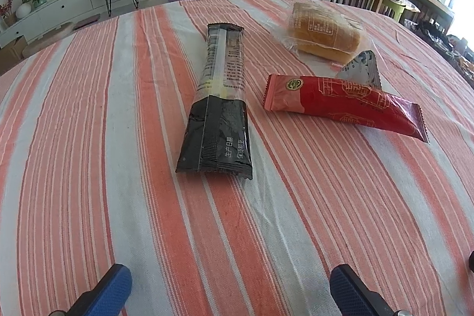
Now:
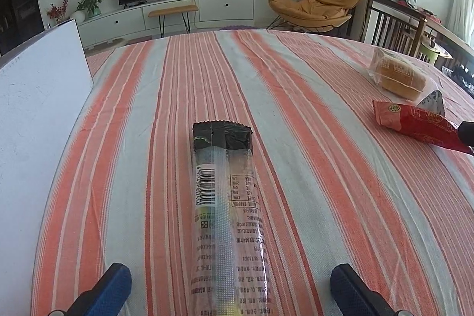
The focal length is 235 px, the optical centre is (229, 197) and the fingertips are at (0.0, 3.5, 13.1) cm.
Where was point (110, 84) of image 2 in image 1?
[9, 111]
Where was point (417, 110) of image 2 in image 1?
[329, 82]
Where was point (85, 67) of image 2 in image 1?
out of view
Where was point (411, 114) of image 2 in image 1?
[318, 90]
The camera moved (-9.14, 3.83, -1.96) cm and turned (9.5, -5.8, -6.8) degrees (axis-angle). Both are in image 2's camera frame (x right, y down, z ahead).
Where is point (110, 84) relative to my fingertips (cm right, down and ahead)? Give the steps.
Same point in image 1: (9, 111)
Lens distortion: too large to triangulate
Depth by eye ≈ 24.3 cm
Right of the camera ≈ -15.0 cm
Down from the camera ≈ -14.3 cm
Offset = (right, down, depth) − fingertips = (-15.0, -14.3, 24.3) − (0.0, 3.5, 13.1) = (-15.0, -17.8, 11.2) cm
Is that point where the fingertips would close? no
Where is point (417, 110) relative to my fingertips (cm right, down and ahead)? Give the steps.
Same point in image 1: (329, 82)
Lens distortion: too large to triangulate
Depth by eye ≈ 16.1 cm
Right of the camera ≈ 18.3 cm
Down from the camera ≈ -8.5 cm
Offset = (right, down, depth) − fingertips = (18.3, -8.5, 16.1) − (0.0, 3.5, 13.1) = (18.3, -12.0, 3.0) cm
Is that point where the fingertips would close? no
